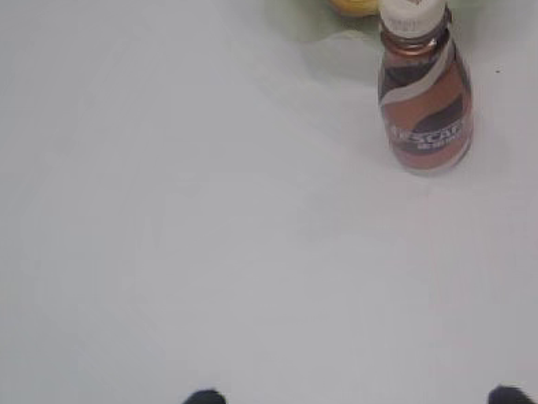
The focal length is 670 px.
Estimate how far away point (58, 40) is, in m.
0.568
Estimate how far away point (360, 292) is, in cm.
45.9
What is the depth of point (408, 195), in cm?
47.1
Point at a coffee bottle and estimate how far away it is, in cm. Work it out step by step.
Position in the image: (425, 89)
Edge pixels: (382, 68), (466, 68)
Apparent size = 466 - 382 = 84 px
Physical size ≈ 4.9 cm
Depth = focal length × physical size / apparent size = 670 × 4.9 / 84 = 39.1 cm
